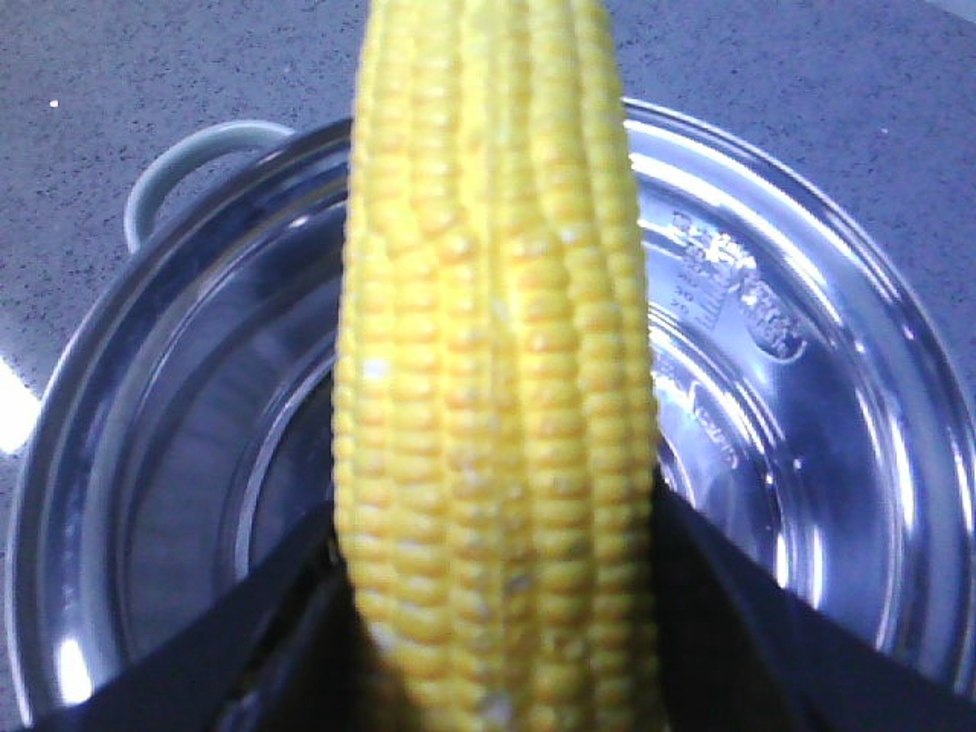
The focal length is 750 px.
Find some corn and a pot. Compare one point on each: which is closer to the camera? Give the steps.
Corn: at (488, 382), depth ≈ 9.1 cm
Pot: at (793, 458), depth ≈ 22.3 cm
Compare the depths: 9.1 < 22.3
Closer: corn
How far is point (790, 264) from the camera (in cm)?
21.5
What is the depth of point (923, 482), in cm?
17.9
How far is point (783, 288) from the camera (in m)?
0.22
